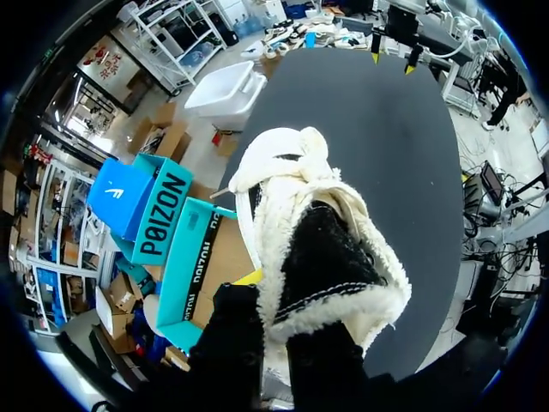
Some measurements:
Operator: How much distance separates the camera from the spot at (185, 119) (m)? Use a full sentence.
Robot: In camera coordinates, the spot at (185, 119) has a depth of 1.969 m.
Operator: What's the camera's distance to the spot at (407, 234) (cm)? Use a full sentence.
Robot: The distance between the lens and the spot at (407, 234) is 32.4 cm.
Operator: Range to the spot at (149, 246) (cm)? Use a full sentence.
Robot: The spot at (149, 246) appears at a camera distance of 52.8 cm.
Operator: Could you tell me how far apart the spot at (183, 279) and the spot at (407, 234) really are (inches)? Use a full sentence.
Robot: The estimated distance from the spot at (407, 234) to the spot at (183, 279) is 20.9 in.
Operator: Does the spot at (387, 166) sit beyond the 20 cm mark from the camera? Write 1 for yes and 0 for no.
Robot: 1
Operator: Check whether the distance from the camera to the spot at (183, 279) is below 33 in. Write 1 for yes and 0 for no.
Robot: 1
